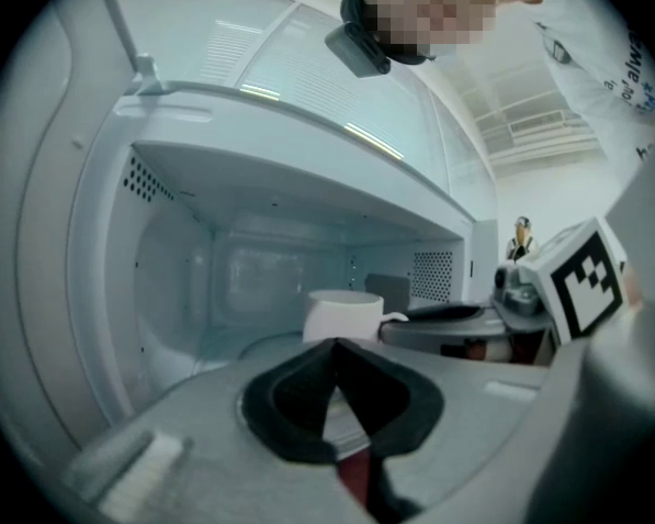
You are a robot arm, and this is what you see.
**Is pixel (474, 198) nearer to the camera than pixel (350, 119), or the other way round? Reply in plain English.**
Going with pixel (350, 119).

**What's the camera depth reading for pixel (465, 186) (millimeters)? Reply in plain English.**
Close to 1137 millimetres.

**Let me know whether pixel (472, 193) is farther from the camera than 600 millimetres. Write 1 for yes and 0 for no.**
1

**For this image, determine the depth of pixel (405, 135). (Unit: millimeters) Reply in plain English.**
I'd estimate 715 millimetres.

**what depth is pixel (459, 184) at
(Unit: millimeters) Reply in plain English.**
It's 1046 millimetres away.

